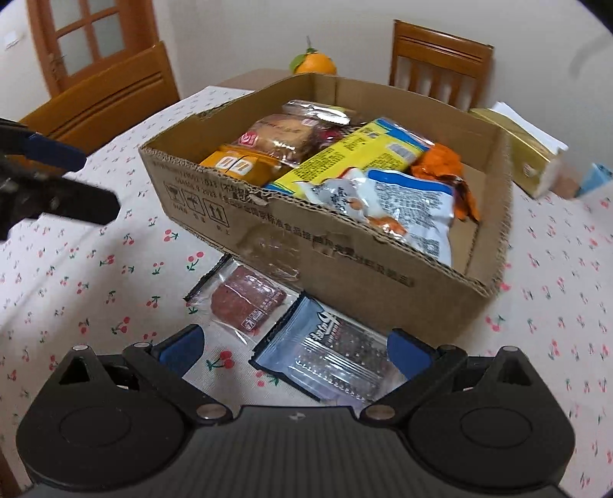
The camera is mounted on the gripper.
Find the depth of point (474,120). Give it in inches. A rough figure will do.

About 9 inches.

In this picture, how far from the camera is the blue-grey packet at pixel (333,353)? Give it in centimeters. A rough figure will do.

About 15 centimeters.

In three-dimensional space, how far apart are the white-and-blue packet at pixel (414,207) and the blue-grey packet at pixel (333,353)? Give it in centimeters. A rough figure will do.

About 12 centimeters.

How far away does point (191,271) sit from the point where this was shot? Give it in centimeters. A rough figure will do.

About 21 centimeters.

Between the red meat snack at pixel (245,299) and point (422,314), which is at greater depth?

The red meat snack at pixel (245,299).

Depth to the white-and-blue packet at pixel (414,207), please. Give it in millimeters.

About 200 millimeters.

